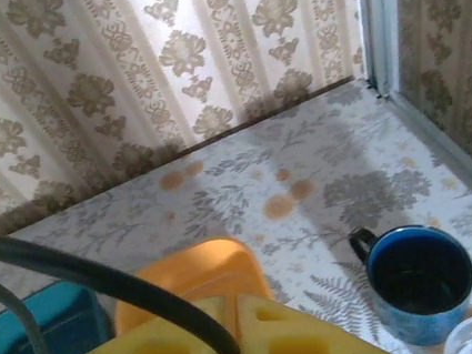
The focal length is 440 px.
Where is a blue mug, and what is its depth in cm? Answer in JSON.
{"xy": [419, 267], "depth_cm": 44.4}
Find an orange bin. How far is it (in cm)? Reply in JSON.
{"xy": [214, 267], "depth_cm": 51.7}
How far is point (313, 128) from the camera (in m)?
0.66
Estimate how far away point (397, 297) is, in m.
0.44
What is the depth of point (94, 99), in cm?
61.2
